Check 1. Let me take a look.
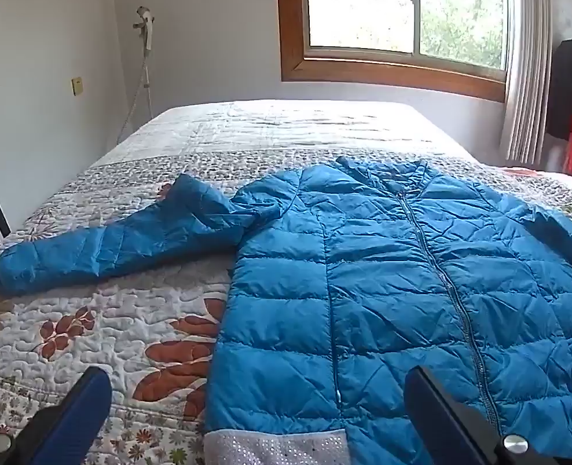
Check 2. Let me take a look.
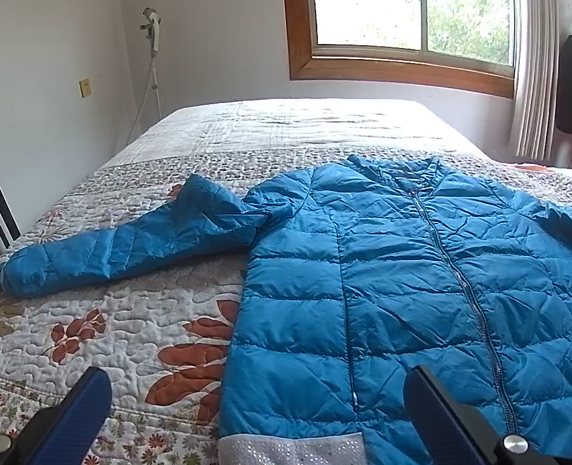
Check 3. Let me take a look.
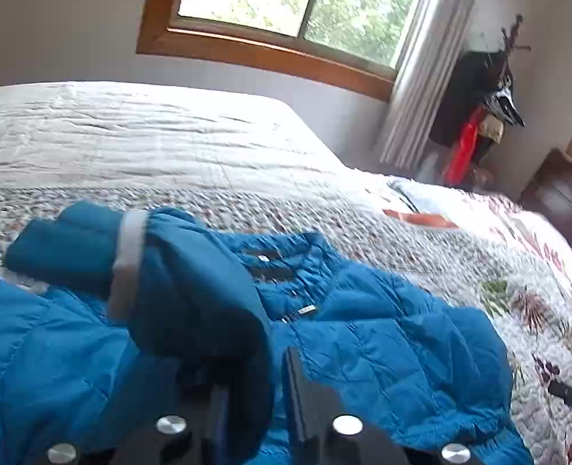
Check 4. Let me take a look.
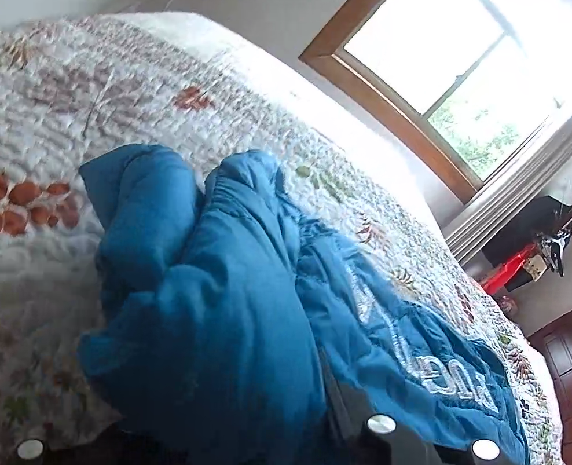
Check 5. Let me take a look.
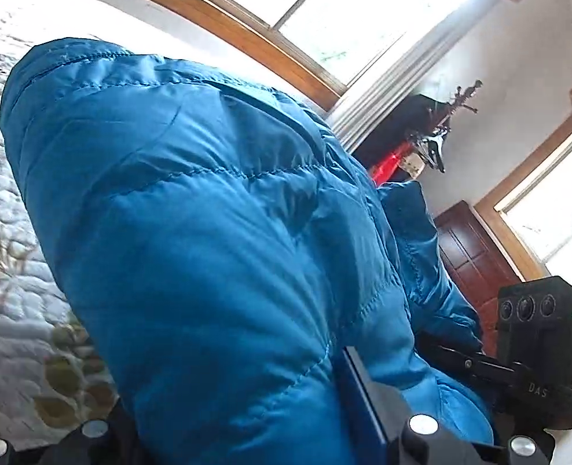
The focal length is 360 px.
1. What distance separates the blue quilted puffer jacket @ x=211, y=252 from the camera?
I'd say 3.4 inches.
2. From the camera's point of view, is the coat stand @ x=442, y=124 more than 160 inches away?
No
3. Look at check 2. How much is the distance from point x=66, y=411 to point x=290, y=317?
I'd say 9.7 inches.
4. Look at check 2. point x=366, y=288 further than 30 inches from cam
No
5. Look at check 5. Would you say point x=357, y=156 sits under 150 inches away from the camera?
Yes
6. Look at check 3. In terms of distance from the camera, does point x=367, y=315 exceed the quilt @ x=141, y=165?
No
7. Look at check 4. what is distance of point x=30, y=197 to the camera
It's roughly 7.7 inches from the lens.
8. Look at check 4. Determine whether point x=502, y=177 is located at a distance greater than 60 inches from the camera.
Yes
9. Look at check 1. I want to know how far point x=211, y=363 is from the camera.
That's 10.6 inches.
